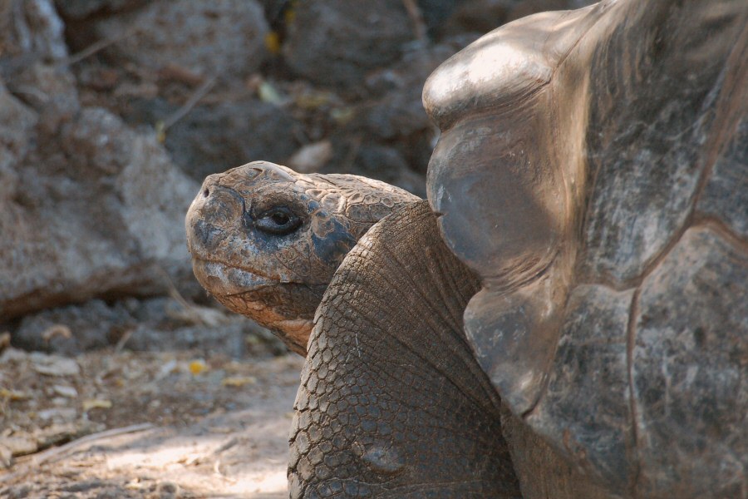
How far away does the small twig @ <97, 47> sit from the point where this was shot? The small twig @ <97, 47> sits about 1.56 m away.
